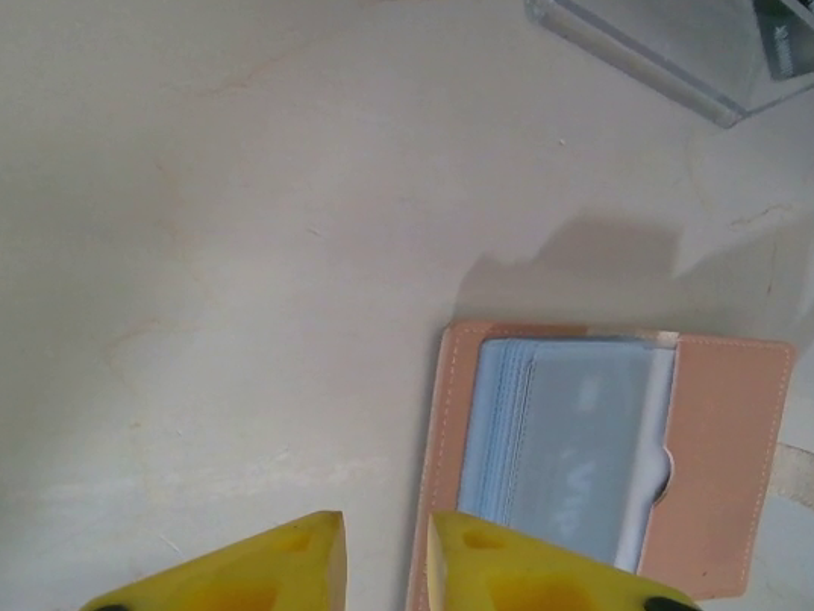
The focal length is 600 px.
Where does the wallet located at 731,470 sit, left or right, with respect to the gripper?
Right.

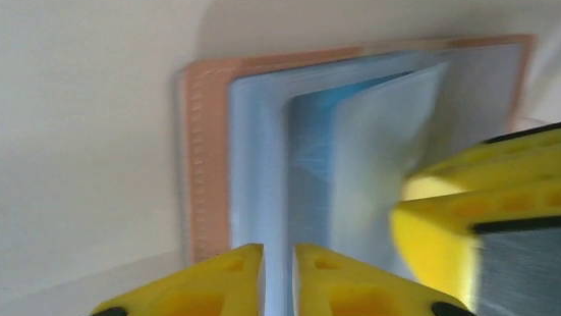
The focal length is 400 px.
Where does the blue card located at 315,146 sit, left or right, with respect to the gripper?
Right.

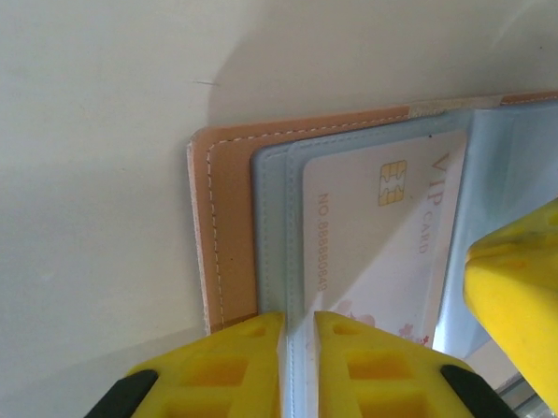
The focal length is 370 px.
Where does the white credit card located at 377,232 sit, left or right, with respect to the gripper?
Right.

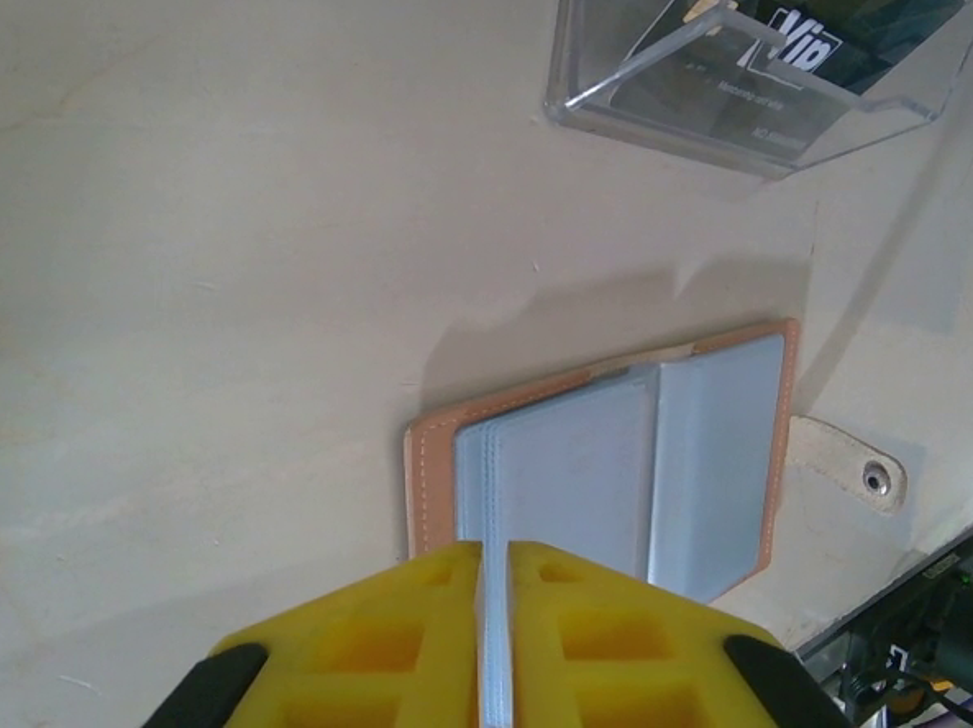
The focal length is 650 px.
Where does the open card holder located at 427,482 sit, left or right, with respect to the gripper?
Left.

